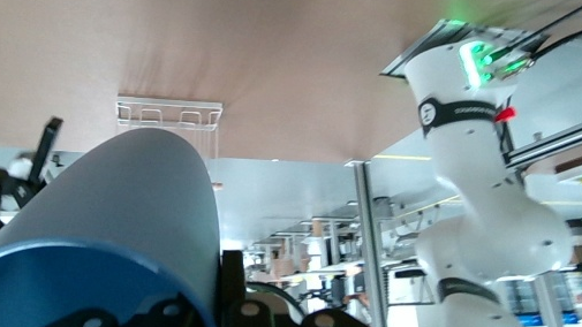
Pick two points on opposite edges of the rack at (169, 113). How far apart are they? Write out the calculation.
Actual size ≈ 24.4 cm
Opposite edges: (117, 123), (220, 130)
Size in pixels = √((220 - 117)² + (130 - 123)²) = 103 px
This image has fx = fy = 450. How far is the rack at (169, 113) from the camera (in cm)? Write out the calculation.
Depth = focal length × actual size / size in pixels = 450 × 24.4 / 103 = 106.6 cm
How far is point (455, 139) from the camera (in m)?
0.739
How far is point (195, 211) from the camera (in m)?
0.155
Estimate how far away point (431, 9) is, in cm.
70.8
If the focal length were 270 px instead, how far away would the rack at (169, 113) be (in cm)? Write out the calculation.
Depth = focal length × actual size / size in pixels = 270 × 24.4 / 103 = 64.0 cm
